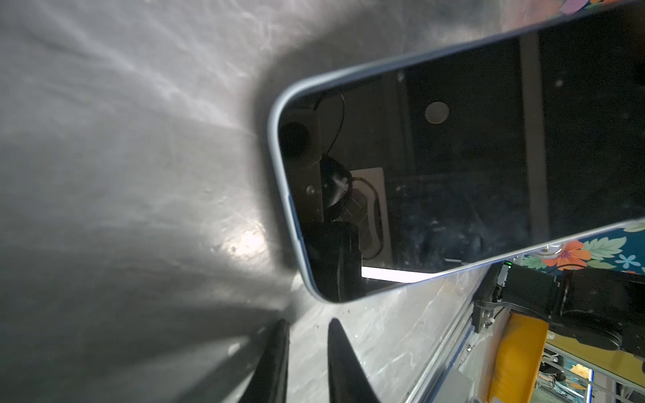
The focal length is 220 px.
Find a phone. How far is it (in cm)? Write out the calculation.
Position in the image: (460, 157)
Opposite edges: (450, 47), (498, 260)
Size in the image = √((498 - 450)² + (260 - 47)²) = 218 px
Actual size ≈ 8.1 cm
Distance from the camera = focal length × actual size / size in the image = 220 × 8.1 / 218 = 8.2 cm
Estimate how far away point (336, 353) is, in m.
0.072
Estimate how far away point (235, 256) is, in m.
0.077
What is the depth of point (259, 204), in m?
0.080
